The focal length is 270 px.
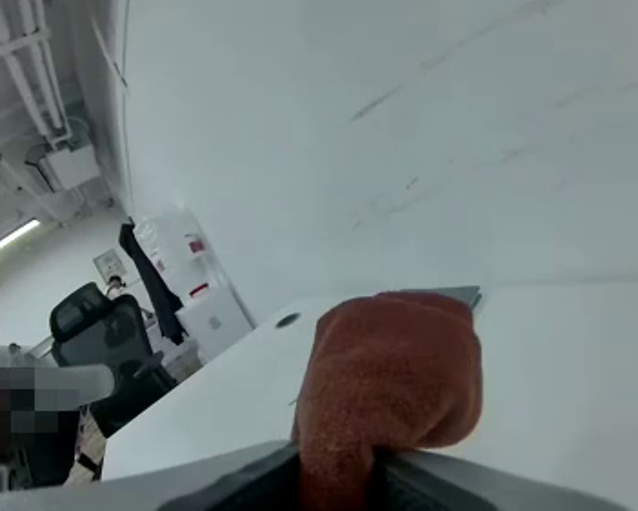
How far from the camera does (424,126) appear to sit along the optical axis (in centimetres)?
37.0

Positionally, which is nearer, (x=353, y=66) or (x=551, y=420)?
(x=551, y=420)

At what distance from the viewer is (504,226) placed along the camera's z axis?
33.3cm

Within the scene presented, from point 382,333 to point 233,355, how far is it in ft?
1.94

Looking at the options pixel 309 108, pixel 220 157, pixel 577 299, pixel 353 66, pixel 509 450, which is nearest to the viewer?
pixel 509 450

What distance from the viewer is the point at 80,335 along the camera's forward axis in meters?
1.06

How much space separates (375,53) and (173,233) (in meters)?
1.32

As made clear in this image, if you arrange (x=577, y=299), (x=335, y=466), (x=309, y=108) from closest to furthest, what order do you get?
(x=335, y=466)
(x=577, y=299)
(x=309, y=108)

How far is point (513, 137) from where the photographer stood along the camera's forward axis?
28.7cm

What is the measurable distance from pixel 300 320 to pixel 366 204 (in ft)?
0.98

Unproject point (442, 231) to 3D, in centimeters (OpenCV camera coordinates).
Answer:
(19.2, -4.1, 41.1)

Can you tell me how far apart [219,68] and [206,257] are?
982 millimetres

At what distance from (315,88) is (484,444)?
56.8 cm

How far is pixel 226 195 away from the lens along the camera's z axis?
973 millimetres

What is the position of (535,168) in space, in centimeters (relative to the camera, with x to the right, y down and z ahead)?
(25.4, -11.4, 27.9)

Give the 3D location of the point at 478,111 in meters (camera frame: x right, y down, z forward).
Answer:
(0.196, -0.186, 0.306)

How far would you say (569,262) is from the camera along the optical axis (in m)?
0.28

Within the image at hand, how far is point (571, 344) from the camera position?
0.20 meters

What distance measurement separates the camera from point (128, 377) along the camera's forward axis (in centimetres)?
109.1

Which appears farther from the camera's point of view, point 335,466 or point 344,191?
point 344,191

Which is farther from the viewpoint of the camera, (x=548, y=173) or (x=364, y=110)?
(x=364, y=110)

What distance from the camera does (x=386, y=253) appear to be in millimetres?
520

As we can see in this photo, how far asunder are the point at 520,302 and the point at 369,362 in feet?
1.04
